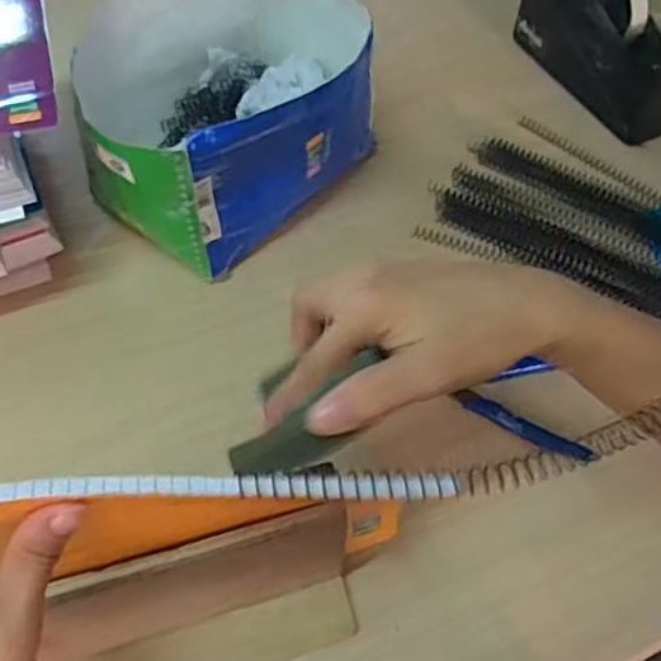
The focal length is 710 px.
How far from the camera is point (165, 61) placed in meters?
0.67

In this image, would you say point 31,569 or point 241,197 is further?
point 241,197

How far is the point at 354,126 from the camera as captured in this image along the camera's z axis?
2.006ft

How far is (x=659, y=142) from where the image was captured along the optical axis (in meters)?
0.75

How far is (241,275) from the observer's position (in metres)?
0.62

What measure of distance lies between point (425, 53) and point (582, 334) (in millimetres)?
516

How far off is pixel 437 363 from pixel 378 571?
0.735ft

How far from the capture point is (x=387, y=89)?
0.73 metres

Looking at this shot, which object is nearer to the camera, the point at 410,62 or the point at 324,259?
the point at 324,259

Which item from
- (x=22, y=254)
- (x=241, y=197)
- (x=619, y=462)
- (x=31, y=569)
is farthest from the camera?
(x=22, y=254)

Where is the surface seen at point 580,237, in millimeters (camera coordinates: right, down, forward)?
(230, -85, 636)

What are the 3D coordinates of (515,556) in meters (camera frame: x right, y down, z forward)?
(0.131, 0.159, 0.502)

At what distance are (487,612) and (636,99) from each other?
0.53m

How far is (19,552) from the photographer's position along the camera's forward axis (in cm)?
28.7

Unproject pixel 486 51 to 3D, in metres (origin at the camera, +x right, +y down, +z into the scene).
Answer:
(0.175, -0.314, 0.771)

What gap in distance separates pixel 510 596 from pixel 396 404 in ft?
0.88

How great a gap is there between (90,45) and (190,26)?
3.70 inches

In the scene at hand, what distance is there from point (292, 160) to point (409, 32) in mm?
306

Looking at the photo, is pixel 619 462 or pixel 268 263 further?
pixel 268 263

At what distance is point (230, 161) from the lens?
0.52 meters

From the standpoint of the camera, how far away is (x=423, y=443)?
52.4cm

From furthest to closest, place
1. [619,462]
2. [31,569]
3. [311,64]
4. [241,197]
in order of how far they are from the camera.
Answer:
[311,64] → [241,197] → [619,462] → [31,569]

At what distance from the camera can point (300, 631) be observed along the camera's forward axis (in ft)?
1.49
